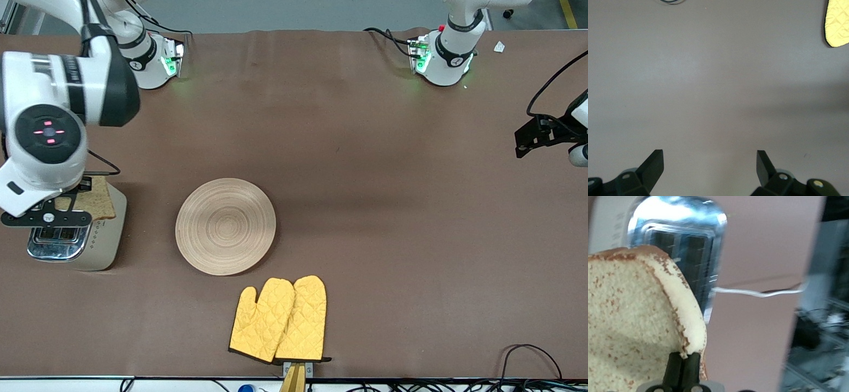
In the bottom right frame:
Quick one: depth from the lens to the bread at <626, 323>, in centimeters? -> 17.0 centimeters, roughly.
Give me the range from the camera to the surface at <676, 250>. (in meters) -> It's about 0.376 meters away.
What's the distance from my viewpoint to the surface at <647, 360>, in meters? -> It's roughly 0.170 meters from the lens.
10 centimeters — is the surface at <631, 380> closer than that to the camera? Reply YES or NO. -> NO
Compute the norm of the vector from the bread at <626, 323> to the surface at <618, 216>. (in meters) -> About 0.217 meters apart.
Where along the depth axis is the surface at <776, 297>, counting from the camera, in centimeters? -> Maybe 85.1 centimeters.
